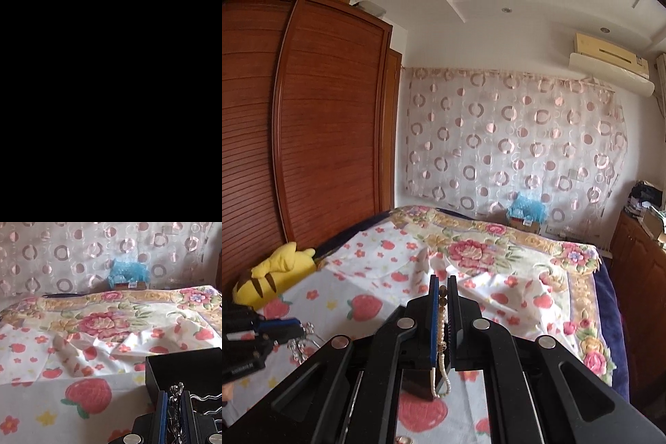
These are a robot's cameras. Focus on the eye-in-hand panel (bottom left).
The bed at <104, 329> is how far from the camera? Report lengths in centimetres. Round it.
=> 108 cm
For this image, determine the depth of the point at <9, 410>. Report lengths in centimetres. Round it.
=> 31 cm
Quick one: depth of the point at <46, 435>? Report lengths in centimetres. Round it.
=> 27 cm
